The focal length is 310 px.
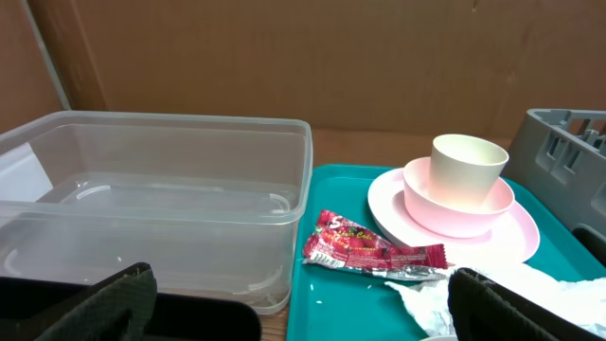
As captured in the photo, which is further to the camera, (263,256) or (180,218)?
(263,256)

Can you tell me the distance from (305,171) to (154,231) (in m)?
0.13

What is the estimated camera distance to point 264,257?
0.806 ft

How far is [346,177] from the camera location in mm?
448

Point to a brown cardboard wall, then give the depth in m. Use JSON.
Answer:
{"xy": [312, 57], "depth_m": 0.557}

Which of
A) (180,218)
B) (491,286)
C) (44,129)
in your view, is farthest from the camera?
(44,129)

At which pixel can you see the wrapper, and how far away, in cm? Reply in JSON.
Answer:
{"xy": [369, 251], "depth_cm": 30.3}

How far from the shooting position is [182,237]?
0.755 feet

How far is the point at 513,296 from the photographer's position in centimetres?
7.2

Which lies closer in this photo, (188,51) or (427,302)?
(427,302)

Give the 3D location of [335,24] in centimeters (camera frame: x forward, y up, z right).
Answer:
(52.6, 25.3, 5.3)

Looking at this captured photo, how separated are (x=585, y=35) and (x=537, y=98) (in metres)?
0.11

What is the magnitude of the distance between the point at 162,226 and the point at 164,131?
18.7cm

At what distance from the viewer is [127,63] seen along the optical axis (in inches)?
23.46

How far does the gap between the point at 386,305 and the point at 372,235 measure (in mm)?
69

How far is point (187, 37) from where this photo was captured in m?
0.56

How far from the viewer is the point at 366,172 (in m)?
0.45

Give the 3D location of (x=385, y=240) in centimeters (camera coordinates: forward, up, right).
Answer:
(34.2, -7.6, 9.0)

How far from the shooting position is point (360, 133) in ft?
1.99

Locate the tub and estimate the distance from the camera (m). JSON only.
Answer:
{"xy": [161, 199], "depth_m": 0.390}
